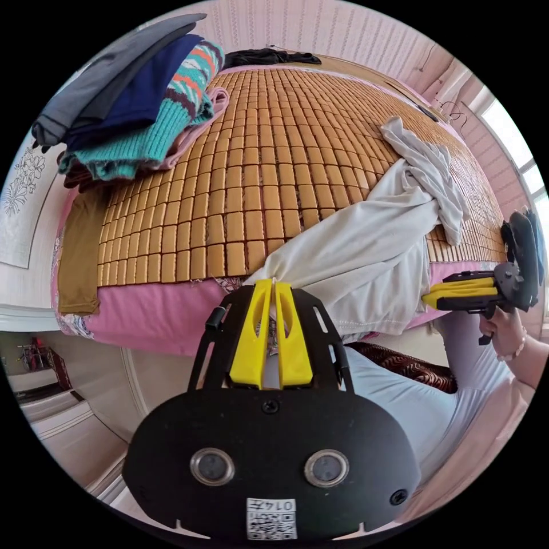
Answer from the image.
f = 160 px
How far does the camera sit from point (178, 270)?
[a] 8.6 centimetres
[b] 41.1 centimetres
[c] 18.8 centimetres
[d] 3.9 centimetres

c

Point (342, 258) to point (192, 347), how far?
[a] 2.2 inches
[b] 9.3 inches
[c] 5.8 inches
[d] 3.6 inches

b

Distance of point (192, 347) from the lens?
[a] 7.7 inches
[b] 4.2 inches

a

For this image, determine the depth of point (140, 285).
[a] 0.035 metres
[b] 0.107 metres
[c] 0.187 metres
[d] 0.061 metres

c

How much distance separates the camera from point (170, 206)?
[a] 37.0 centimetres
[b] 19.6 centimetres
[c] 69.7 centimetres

b

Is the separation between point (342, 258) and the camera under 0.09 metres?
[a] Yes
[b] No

b

